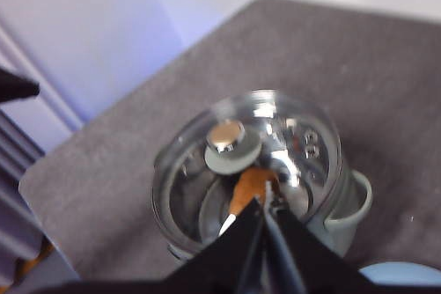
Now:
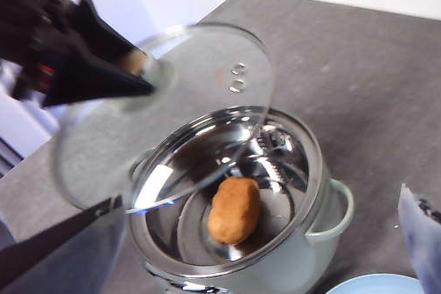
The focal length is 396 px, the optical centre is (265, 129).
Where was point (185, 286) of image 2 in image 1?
hidden
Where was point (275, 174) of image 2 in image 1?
[294, 168]
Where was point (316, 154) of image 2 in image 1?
[336, 146]
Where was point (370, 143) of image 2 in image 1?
[387, 140]
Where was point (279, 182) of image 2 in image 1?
[298, 176]
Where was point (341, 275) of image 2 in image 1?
[357, 264]
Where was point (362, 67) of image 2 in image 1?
[379, 68]
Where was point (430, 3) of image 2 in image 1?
out of view
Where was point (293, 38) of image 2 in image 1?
[311, 40]
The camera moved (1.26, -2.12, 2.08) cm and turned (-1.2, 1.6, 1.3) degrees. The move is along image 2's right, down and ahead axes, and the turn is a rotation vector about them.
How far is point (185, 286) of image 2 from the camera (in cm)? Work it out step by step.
Match in image 1: hidden, so can't triangulate
Estimated depth: about 40.5 cm
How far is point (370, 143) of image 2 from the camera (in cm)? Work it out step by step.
Match in image 1: (387, 140)
Lens distortion: small
Without the rotation = (387, 140) rotated by (1.2, -1.6, -1.3) degrees = (375, 129)
Disparity in y = 129 - 143 = -14 px
Pixels from centre = 129 - 129 = 0 px
Depth = (focal length * move down - pixels from centre * move ahead) / disparity = (396 * (-2.12) - 0 * 2.08) / (-14) = (-839.52 - 0) / (-14) = -839.52 / (-14) = 60.0 cm
